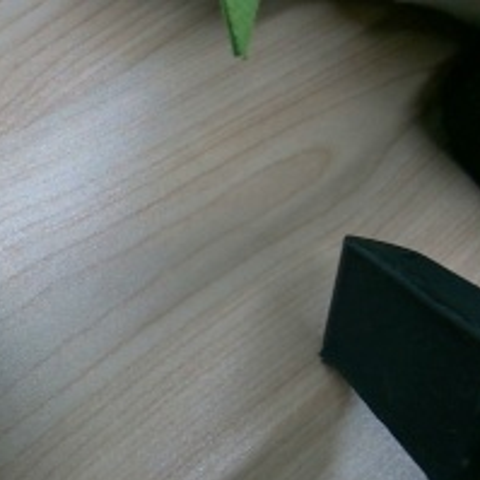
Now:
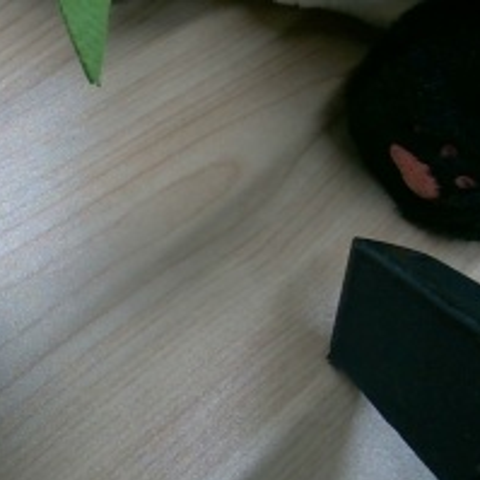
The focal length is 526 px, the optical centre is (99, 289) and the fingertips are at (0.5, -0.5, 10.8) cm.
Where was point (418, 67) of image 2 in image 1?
out of view
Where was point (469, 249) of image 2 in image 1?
out of view
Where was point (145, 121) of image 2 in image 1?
[238, 107]
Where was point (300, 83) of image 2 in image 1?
[387, 76]
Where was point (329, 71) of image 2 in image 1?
[415, 65]
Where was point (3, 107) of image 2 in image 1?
[100, 87]
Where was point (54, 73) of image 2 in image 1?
[146, 58]
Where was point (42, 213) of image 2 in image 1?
[139, 190]
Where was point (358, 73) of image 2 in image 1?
[455, 65]
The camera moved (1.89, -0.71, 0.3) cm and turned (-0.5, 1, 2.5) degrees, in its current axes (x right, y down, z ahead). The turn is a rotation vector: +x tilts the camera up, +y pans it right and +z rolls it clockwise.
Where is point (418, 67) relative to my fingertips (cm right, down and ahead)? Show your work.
In image 1: out of view, so can't triangulate
Estimated depth: about 9.5 cm
Right of the camera = (x - centre x) * depth / focal length = (418 - 99) * 9.5 / 526 = 5.8 cm
Down from the camera = (y - centre y) * depth / focal length = (67 - 289) * 9.5 / 526 = -4.0 cm
From the fingertips = (right, down, depth) - fingertips = (5.8, -4.0, 9.5) - (0.5, -0.5, 10.8) = (5.3, -3.5, -1.3) cm
Between the fingers? no
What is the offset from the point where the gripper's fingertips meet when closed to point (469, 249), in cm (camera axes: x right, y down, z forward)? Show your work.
In image 1: out of view, so can't triangulate
Estimated depth: about 11.5 cm
Right of the camera = (x - centre x) * depth / focal length = (469 - 99) * 11.5 / 526 = 8.1 cm
Down from the camera = (y - centre y) * depth / focal length = (249 - 289) * 11.5 / 526 = -0.9 cm
From the fingertips = (right, down, depth) - fingertips = (8.1, -0.9, 11.5) - (0.5, -0.5, 10.8) = (7.6, -0.4, 0.7) cm
Between the fingers? no
